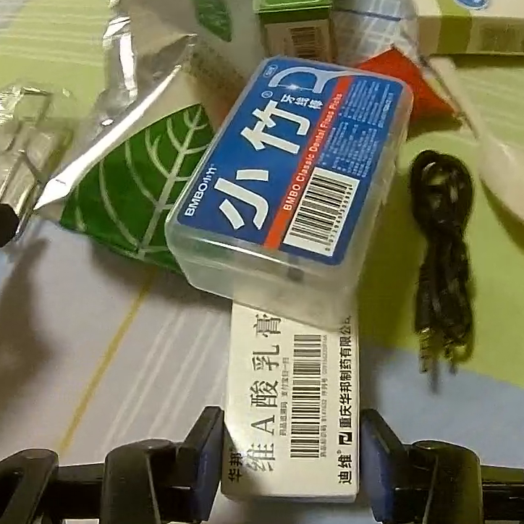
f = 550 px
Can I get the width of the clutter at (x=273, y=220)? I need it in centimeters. About 5.4 centimeters.
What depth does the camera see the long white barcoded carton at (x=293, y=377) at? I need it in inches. About 5.5 inches.
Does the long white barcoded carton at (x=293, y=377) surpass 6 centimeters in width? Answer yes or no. No.
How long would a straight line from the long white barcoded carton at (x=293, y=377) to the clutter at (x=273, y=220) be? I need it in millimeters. About 42 millimeters.
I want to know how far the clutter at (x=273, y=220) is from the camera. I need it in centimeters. About 14.6 centimeters.
